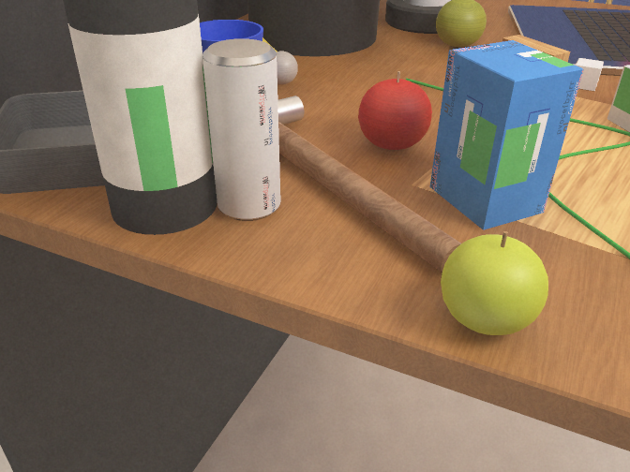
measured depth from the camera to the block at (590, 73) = 71.1 cm
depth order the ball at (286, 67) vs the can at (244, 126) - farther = The ball
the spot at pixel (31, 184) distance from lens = 50.8 cm
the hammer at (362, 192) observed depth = 47.1 cm
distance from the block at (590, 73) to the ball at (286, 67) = 36.8 cm
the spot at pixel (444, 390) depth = 145.8 cm
